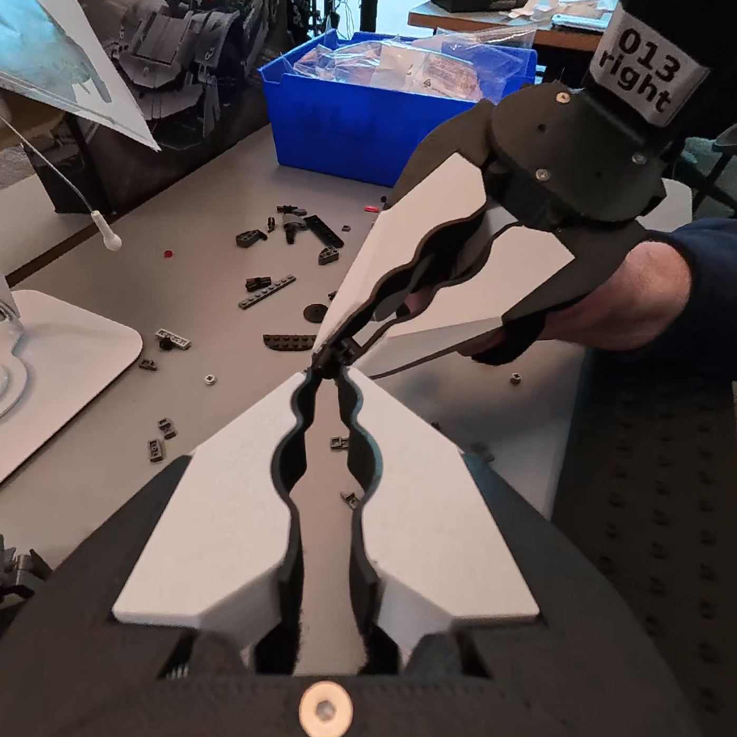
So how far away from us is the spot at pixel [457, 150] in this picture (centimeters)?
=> Somewhere near 18.9cm.
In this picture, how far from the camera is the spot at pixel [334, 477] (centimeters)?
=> Close to 27.4cm.
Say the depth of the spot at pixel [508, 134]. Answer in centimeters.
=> Estimated at 18.9cm.
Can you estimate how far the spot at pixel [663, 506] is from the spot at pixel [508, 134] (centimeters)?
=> Best guess: 22.0cm.
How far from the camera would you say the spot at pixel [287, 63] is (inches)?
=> I'd say 21.5in.
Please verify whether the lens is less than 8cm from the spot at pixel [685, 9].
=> no
